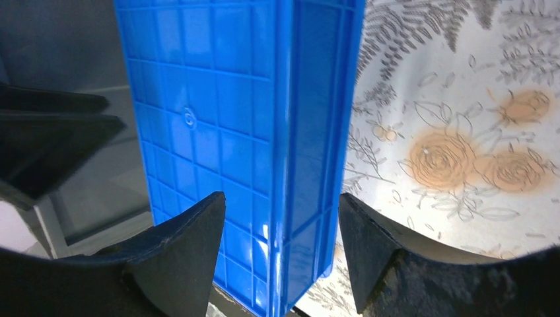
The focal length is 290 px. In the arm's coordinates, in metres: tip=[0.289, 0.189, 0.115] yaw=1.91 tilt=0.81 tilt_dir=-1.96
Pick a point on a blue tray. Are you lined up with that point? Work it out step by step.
Blue tray: pixel (242, 65)
Spot straight below the gripper: (367, 144)
Offset right in the picture ≈ -0.051 m
Offset up in the picture ≈ 0.064 m
Picture right, in the arm's axes = (cos(yaw), sin(yaw)) = (cos(1.91), sin(1.91)) = (-0.333, 0.943)
Picture up, in the arm's axes = (-sin(yaw), cos(yaw)) = (-0.943, -0.333)
Move = offset right × picture right + offset up × picture up = -0.051 × (-0.333, 0.943) + 0.064 × (-0.943, -0.333) = (-0.043, -0.069) m
Target = tip + move = (0.289, 0.189) + (-0.043, -0.069) = (0.246, 0.120) m
Length of the move = √((-0.043)² + (-0.069)²) = 0.081 m
Lined up (within 0.02 m)? 0.081 ≥ 0.02, so no
